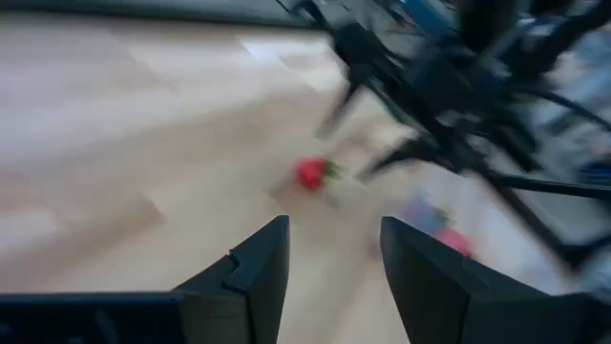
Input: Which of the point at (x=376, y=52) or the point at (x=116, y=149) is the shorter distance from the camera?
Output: The point at (x=116, y=149).
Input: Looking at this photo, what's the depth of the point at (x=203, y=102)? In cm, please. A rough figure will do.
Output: 28 centimetres.
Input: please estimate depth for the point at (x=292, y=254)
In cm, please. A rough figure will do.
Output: 24 centimetres.
